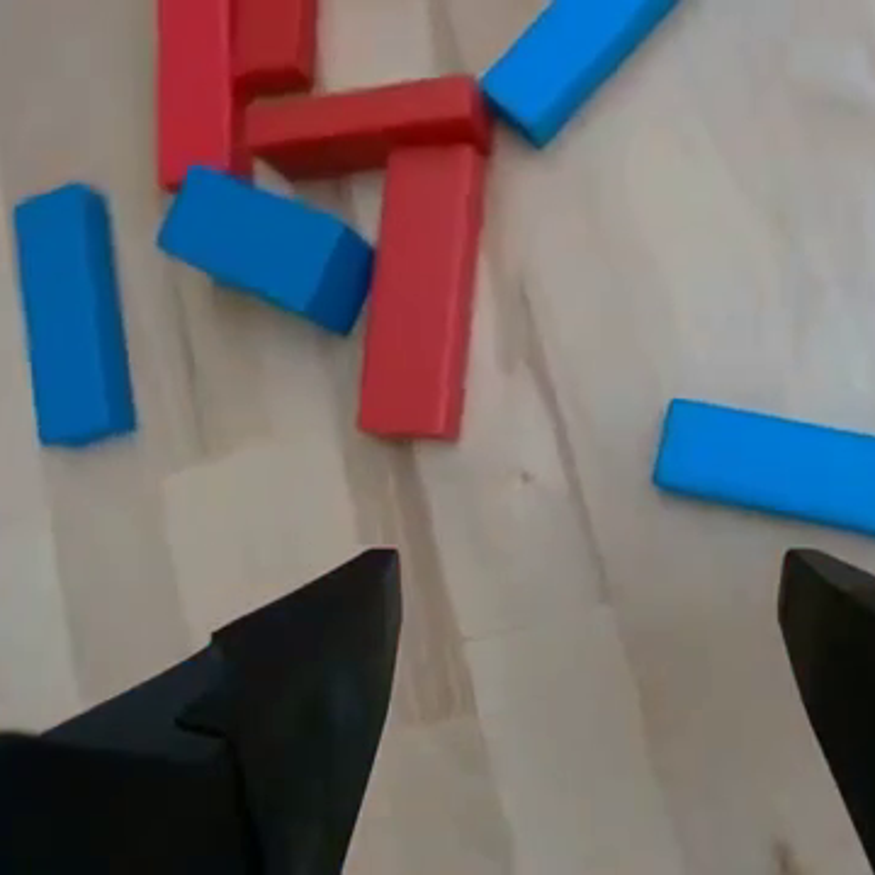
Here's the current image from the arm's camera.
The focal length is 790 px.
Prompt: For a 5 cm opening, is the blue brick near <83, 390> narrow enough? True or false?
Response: True

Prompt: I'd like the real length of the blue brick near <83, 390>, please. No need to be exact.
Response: Roughly 9 cm

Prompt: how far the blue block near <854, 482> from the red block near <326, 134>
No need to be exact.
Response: Roughly 18 cm

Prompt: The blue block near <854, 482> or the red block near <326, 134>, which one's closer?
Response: The blue block

